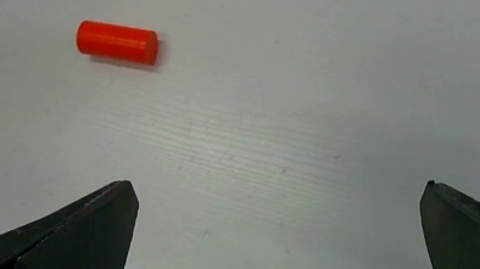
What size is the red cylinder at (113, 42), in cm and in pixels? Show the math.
Physical size ≈ 5.3 cm
Edges: (76, 36), (157, 49)
Apparent size = √((157 - 76)² + (49 - 36)²) = 82 px
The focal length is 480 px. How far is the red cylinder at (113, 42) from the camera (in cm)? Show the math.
Depth = focal length × physical size / apparent size = 480 × 5.3 / 82 = 31.0 cm
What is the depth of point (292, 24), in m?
0.336
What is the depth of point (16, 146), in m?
0.331
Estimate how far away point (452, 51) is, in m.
0.324
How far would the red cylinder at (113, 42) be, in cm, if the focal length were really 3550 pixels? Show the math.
Depth = focal length × physical size / apparent size = 3550 × 5.3 / 82 = 229.5 cm
